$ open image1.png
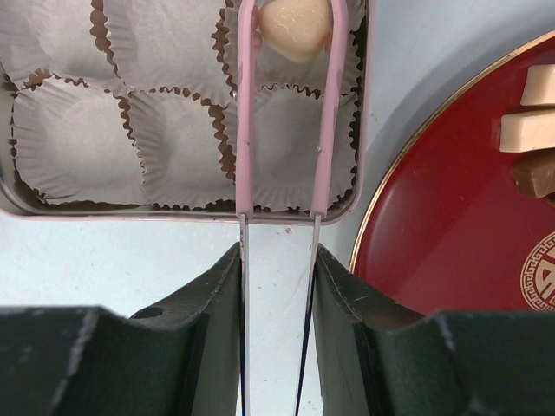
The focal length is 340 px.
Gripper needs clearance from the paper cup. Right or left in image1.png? right
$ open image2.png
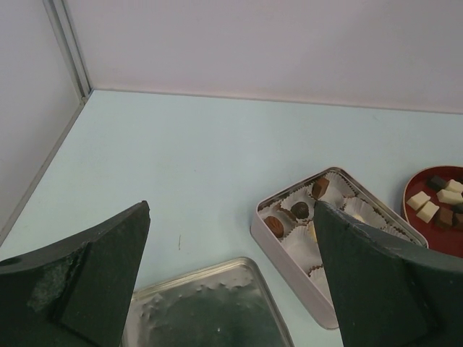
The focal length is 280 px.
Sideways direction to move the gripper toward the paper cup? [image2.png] right
